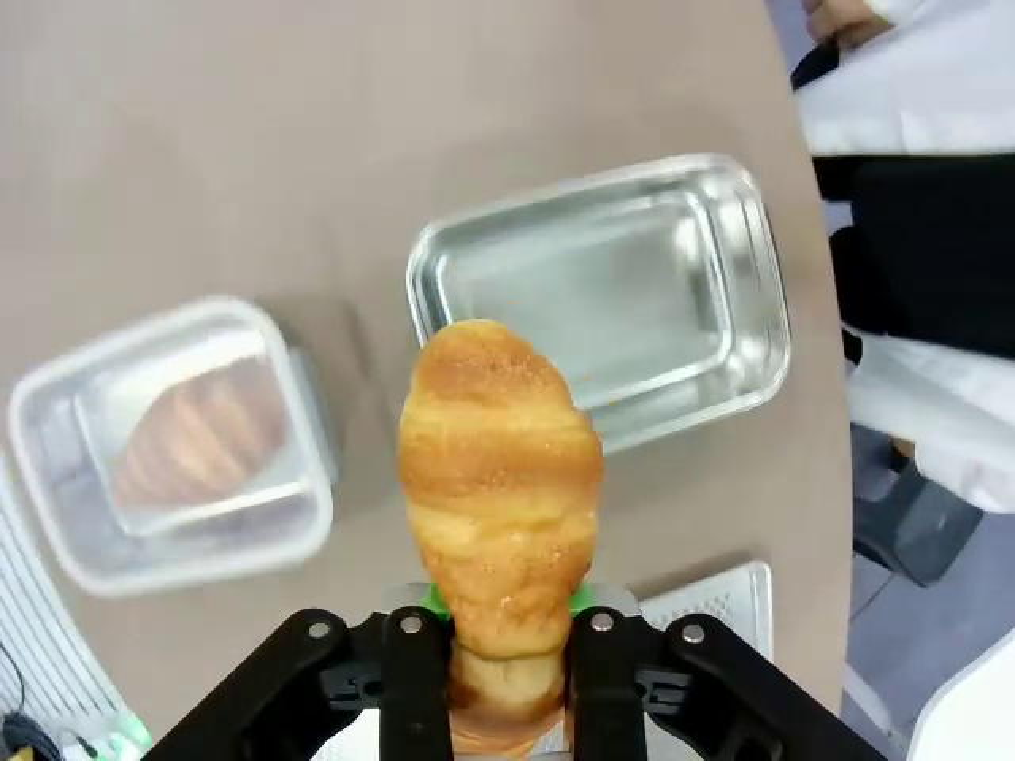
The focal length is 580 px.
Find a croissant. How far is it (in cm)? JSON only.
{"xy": [500, 478], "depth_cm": 10.2}
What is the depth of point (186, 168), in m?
0.283
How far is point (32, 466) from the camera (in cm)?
24.7
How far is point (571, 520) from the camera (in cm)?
10.4
